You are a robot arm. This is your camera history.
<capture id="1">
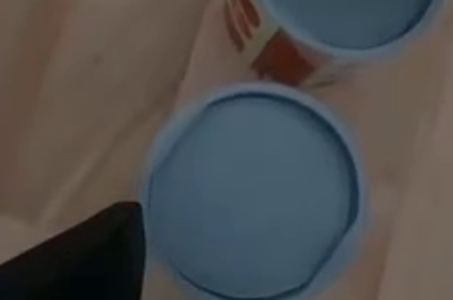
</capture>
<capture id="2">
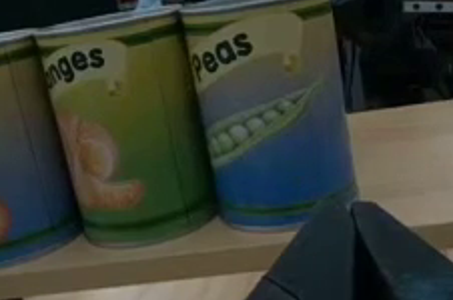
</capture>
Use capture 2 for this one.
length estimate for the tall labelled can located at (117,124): 10 centimetres
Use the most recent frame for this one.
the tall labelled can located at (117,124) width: 6 centimetres
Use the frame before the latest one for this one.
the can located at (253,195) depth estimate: 19 centimetres
